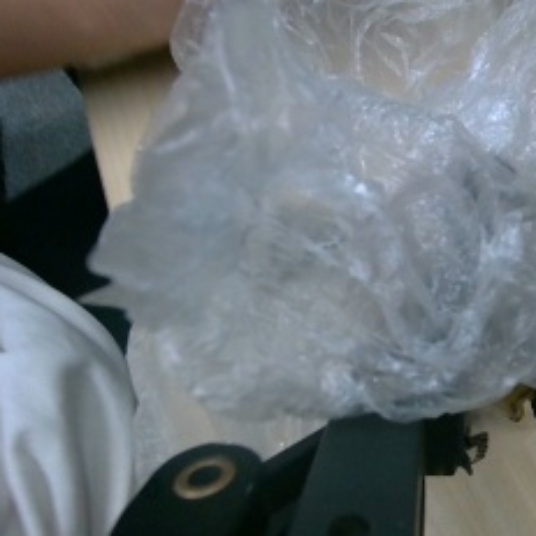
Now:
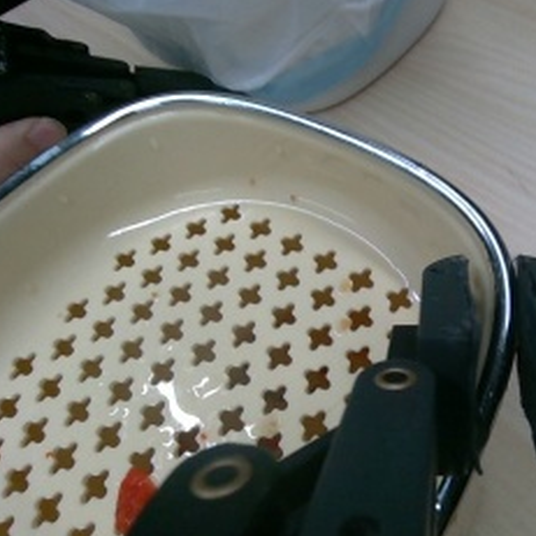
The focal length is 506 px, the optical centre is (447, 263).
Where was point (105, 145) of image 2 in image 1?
out of view
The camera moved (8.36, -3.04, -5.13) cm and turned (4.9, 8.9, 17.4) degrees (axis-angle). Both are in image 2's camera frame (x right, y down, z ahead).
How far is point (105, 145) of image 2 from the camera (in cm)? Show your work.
In image 1: out of view, so can't triangulate
Depth ≈ 12.9 cm
